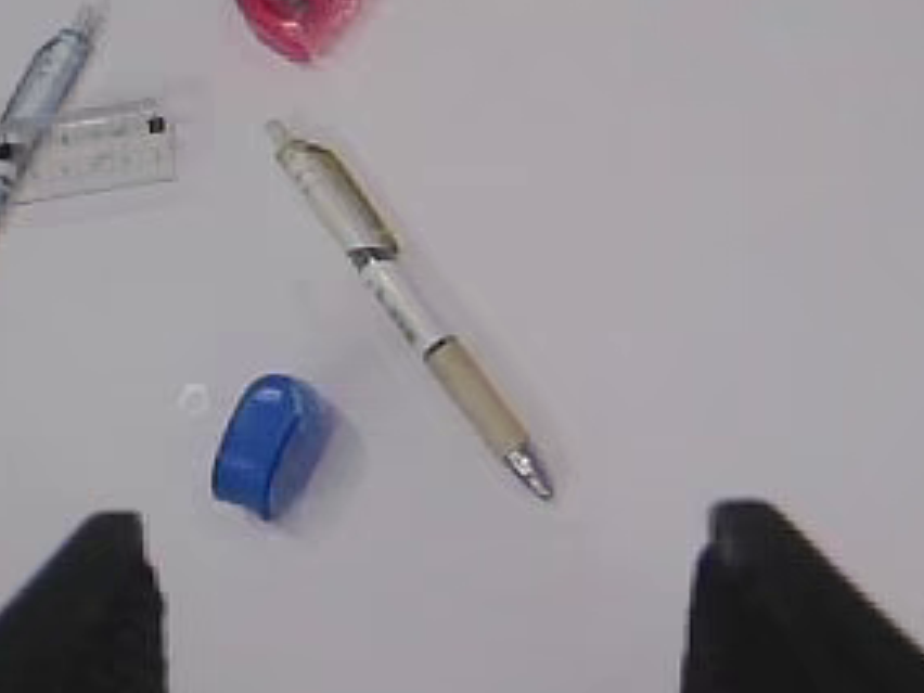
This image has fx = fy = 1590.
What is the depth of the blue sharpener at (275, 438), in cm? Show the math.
Real size: about 3.7 cm
Edge pixels: (247, 504), (299, 382)
Size in the image = sqrt((299 - 247)^2 + (504 - 382)^2) = 133 px
Distance from the camera = focal length * real size / size in the image = 1590 * 3.7 / 133 = 44.2 cm
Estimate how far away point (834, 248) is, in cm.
47.0
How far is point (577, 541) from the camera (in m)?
0.451
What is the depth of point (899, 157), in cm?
47.7
